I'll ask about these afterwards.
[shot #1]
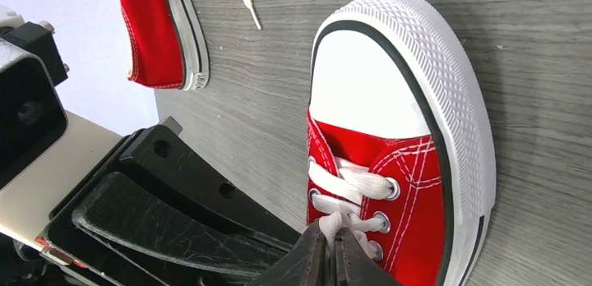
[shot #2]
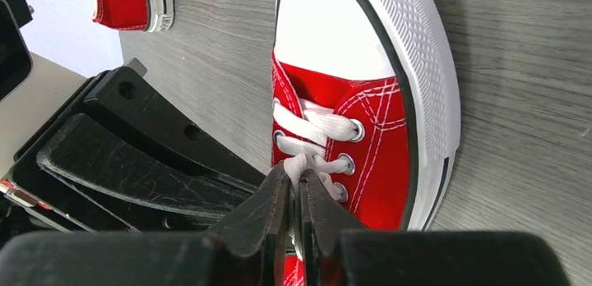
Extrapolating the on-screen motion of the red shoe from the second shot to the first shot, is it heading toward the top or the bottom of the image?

the bottom

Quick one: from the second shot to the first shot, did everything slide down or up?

down

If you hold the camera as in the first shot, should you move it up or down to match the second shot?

down

